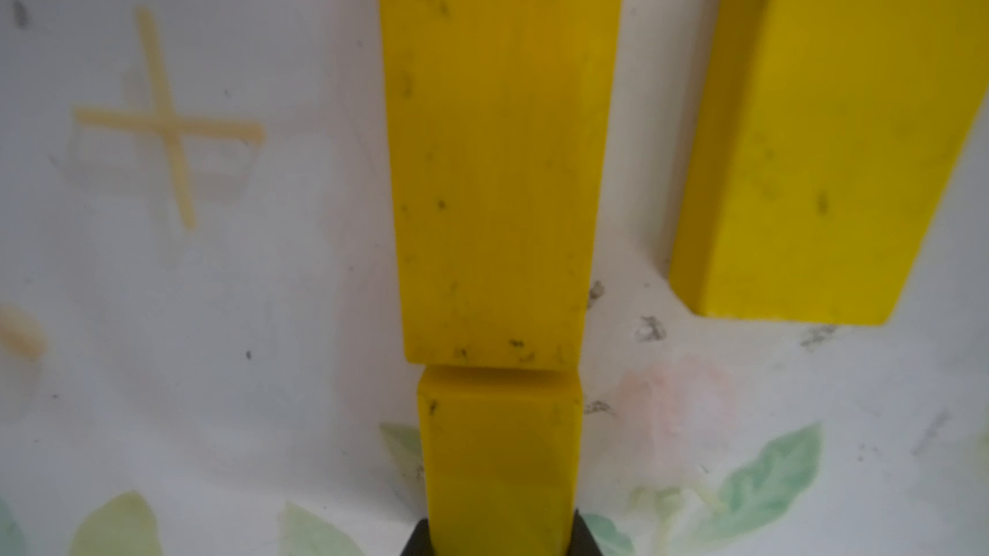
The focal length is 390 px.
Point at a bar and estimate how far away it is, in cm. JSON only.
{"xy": [501, 454], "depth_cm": 7.0}
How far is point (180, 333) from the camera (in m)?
0.083
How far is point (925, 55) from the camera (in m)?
0.046
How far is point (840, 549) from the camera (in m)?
0.096
